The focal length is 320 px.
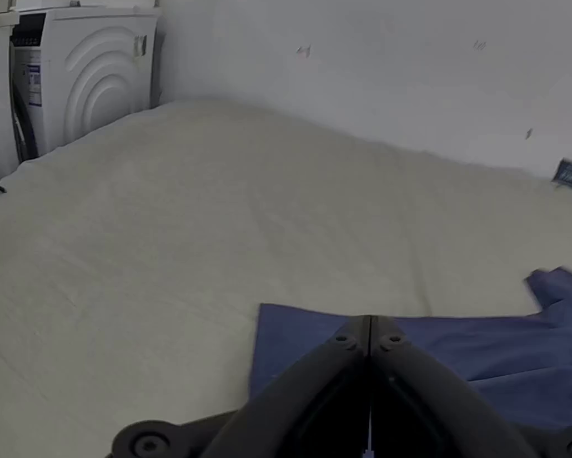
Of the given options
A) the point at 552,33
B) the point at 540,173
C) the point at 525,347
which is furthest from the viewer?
the point at 540,173

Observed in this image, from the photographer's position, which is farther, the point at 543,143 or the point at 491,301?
the point at 543,143

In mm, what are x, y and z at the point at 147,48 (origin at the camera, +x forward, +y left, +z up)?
(1029, 573, 646)

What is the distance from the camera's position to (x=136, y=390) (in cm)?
29.1

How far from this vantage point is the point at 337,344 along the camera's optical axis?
92 millimetres

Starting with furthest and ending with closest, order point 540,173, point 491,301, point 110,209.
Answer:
1. point 540,173
2. point 110,209
3. point 491,301

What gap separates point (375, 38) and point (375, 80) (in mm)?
159

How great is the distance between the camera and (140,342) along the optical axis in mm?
339

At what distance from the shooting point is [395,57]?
98.0 cm

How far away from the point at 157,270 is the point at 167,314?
8.0 centimetres

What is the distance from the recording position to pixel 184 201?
57.0 centimetres

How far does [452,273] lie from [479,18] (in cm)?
99.3

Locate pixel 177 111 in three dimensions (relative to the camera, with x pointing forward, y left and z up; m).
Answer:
(0.977, 0.376, 0.366)

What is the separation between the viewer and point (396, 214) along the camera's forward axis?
0.63m

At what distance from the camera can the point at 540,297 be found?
43.0cm

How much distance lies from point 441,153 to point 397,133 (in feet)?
0.66

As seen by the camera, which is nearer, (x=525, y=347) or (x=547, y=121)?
(x=525, y=347)

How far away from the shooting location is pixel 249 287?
429mm

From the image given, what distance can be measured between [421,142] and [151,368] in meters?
1.17

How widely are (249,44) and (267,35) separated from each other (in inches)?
3.24

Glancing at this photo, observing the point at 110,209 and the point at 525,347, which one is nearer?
the point at 525,347

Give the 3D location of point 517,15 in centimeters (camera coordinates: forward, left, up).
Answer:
(75.5, -82.5, 79.4)

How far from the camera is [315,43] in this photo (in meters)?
1.03
